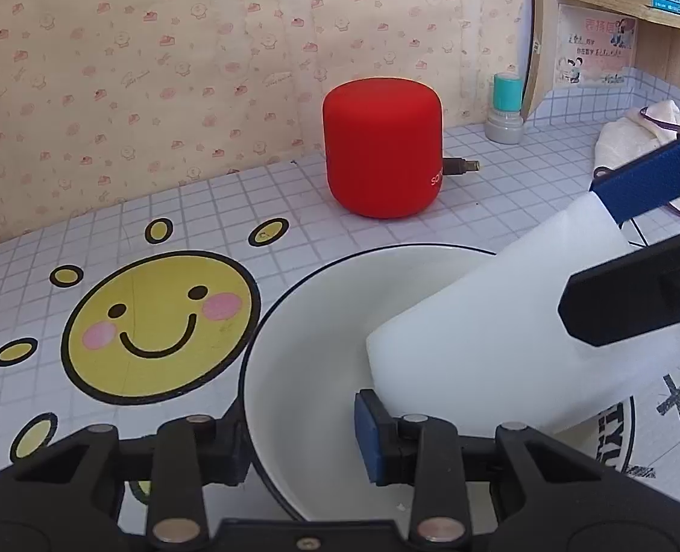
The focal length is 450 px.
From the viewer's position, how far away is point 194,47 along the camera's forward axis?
0.957ft

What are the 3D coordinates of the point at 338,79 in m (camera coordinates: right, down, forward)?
(0.001, -0.165, 0.351)

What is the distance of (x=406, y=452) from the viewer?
3.77 inches

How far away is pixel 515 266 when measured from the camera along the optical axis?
0.120 m

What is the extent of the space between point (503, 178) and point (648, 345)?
0.261 meters

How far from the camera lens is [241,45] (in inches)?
11.96

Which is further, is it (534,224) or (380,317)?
(534,224)

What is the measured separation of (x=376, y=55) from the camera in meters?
0.348

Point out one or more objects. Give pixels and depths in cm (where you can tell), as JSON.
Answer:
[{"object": "red cylindrical speaker", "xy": [381, 153], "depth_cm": 25.9}, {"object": "teal-capped bottle", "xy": [505, 107], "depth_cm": 36.9}, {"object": "white sponge block", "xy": [492, 334], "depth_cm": 11.9}, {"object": "white bowl", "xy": [373, 258]}]

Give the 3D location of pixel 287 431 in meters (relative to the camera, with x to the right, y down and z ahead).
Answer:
(-0.014, 0.044, 0.120)

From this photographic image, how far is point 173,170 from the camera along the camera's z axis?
34.9 centimetres

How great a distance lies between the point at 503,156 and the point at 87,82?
346mm

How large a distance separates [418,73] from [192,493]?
0.389m

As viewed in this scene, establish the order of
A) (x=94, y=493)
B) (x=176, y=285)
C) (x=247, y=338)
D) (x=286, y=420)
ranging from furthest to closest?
(x=176, y=285), (x=247, y=338), (x=286, y=420), (x=94, y=493)

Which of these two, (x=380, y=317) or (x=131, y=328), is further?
(x=131, y=328)

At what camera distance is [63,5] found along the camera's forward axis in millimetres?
228

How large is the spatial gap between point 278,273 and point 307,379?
127 mm

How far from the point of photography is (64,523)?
0.166ft
